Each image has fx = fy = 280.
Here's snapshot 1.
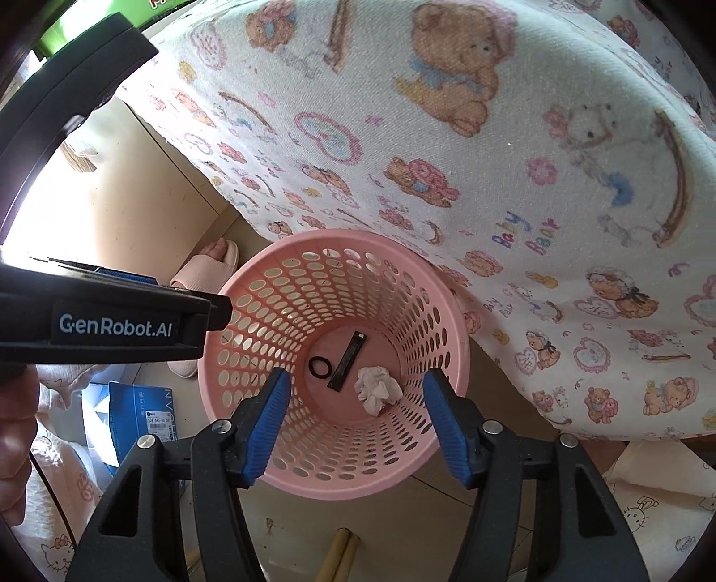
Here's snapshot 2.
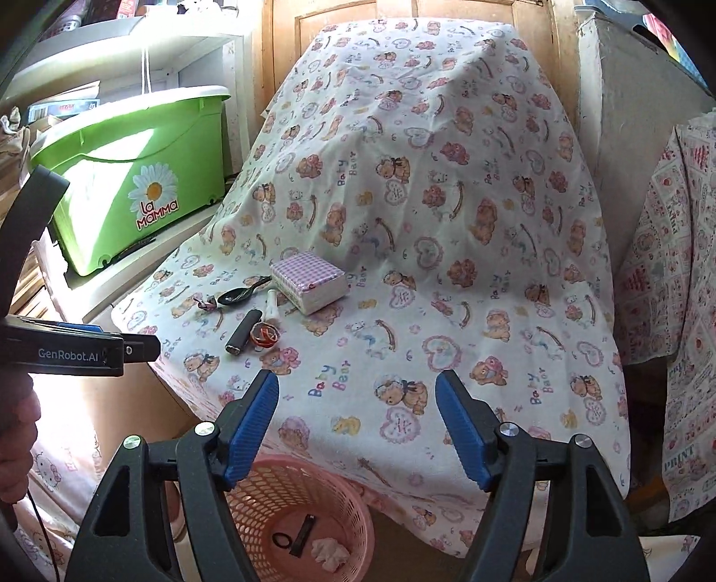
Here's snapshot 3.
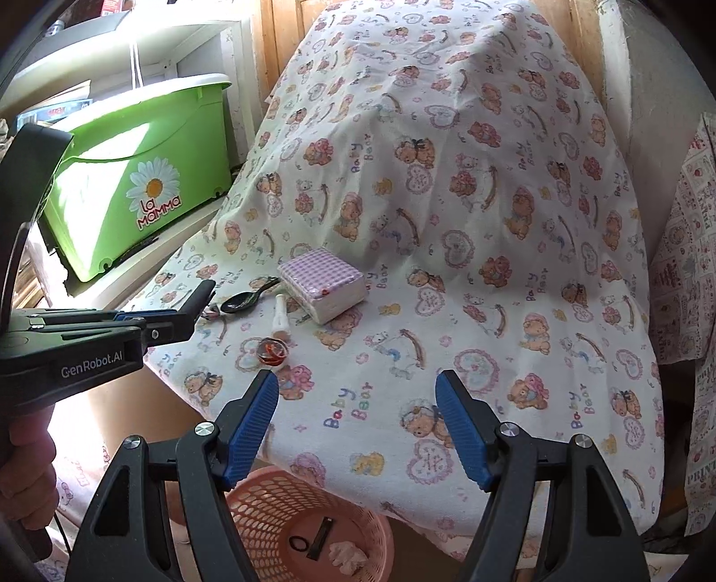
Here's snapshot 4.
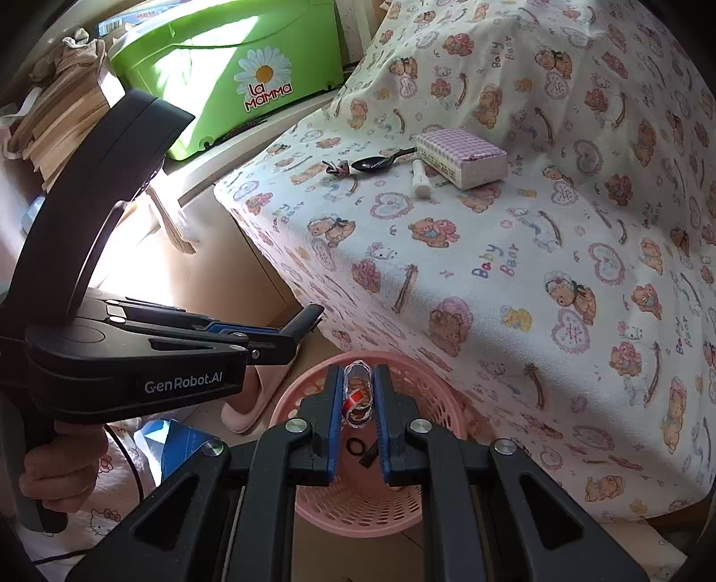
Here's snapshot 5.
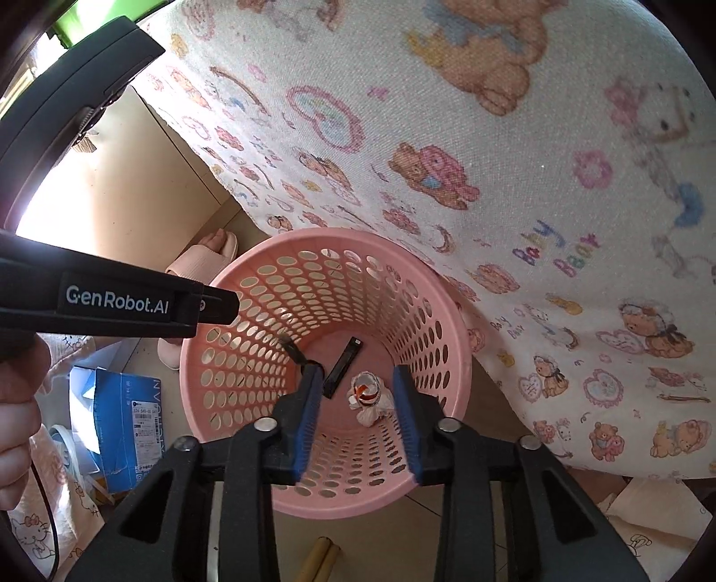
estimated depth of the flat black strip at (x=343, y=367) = 40.3 cm
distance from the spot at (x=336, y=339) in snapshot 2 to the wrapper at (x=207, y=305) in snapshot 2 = 14.5 cm
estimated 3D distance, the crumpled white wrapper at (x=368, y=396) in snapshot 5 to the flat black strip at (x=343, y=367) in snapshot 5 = 5.9 cm
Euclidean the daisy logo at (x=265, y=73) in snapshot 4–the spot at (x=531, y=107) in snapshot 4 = 42.1 cm
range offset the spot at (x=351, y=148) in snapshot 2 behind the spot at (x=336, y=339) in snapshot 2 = 3.9 cm
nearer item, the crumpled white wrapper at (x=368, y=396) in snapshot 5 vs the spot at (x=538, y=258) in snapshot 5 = the spot at (x=538, y=258) in snapshot 5
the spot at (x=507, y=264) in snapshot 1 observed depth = 12.7 cm
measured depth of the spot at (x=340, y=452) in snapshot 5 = 29.5 cm
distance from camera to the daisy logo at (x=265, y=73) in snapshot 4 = 33.4 cm
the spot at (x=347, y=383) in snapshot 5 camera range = 39.9 cm
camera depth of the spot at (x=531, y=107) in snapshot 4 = 17.1 cm
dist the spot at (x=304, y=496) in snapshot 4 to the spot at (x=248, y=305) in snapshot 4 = 39.2 cm
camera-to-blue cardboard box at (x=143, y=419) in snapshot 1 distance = 33.8 cm
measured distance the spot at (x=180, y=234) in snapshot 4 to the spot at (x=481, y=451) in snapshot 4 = 42.3 cm
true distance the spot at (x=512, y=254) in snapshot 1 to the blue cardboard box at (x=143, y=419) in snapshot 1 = 54.8 cm
